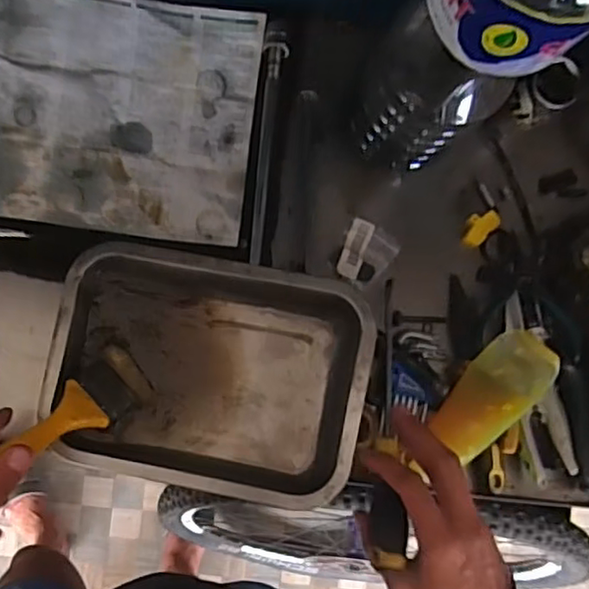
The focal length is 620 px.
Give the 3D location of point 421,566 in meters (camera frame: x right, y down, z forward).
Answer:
(0.092, 0.200, 0.450)

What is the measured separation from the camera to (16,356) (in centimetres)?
52.3

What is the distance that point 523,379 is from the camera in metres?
0.587

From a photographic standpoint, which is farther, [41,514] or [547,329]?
[41,514]

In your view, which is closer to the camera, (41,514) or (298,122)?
(298,122)

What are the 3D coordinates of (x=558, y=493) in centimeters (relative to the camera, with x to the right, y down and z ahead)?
(24.0, 18.8, 60.0)

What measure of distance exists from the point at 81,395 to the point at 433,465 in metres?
0.279

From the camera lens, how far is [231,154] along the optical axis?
0.591 m

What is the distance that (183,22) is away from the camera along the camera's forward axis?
595 millimetres

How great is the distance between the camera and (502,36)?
409 mm

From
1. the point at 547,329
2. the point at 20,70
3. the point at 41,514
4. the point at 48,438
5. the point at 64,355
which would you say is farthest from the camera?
the point at 41,514

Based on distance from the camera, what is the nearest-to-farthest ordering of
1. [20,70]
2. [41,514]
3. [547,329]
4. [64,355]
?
[64,355], [20,70], [547,329], [41,514]

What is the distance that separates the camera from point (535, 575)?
108.4 cm

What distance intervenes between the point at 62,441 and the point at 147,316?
0.133m

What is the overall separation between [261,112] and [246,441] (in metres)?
0.296

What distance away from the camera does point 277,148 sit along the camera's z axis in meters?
0.599

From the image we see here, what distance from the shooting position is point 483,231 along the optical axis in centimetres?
62.2

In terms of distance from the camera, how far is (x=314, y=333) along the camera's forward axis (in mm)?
554

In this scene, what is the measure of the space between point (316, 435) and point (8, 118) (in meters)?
0.391

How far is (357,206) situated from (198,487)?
306 millimetres

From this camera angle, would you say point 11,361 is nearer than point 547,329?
Yes

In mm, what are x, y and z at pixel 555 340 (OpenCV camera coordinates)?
(233, 48, 616)

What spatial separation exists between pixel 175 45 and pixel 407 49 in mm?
214
